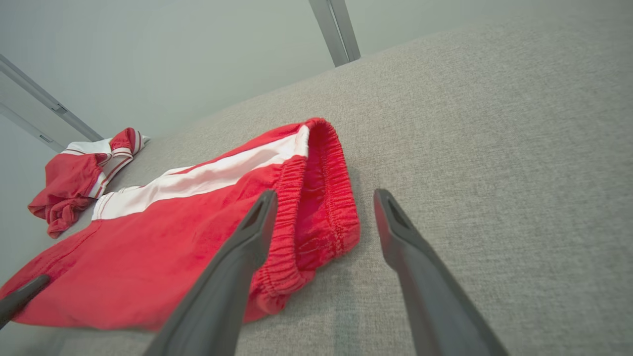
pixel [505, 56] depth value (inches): 8.1
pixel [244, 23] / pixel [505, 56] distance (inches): 21.9
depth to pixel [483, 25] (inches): 10.1
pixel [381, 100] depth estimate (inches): 9.1
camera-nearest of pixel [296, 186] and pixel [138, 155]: pixel [296, 186]
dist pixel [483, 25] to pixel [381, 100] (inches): 6.1
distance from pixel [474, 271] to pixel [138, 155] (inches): 20.3
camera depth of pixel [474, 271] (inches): 4.6
